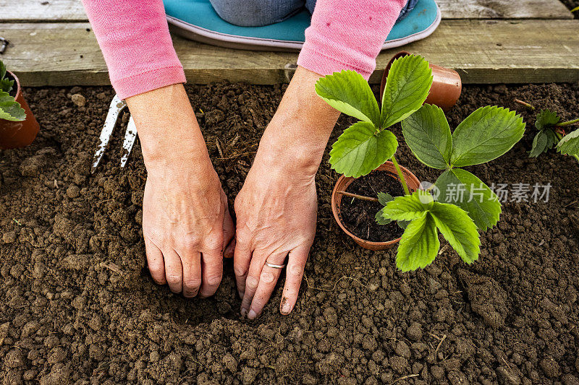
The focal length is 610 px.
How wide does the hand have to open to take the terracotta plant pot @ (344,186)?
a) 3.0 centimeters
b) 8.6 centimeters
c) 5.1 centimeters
b) 8.6 centimeters
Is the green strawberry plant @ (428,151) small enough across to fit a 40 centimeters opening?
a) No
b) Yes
b) Yes
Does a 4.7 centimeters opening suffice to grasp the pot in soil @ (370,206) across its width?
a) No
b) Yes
a) No
